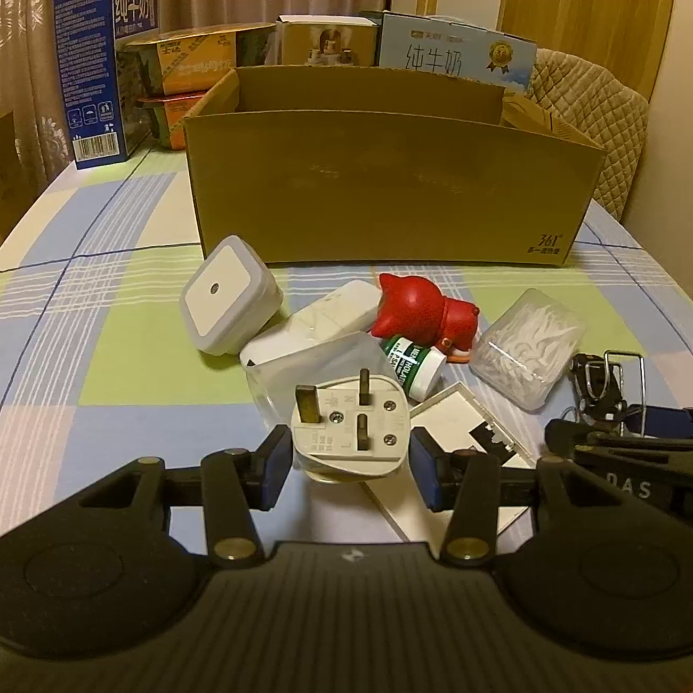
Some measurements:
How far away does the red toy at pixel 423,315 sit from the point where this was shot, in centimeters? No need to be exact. Looks like 24 centimeters.
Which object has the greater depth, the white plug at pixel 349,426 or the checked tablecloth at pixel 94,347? The checked tablecloth is more distant.
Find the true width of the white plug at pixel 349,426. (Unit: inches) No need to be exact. I'd estimate 2 inches.
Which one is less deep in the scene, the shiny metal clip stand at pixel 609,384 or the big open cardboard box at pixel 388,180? I'd say the shiny metal clip stand.
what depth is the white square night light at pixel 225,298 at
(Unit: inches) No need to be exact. 9 inches, roughly.
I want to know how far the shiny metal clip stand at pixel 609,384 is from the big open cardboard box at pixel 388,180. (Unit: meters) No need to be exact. 0.20 meters or so.
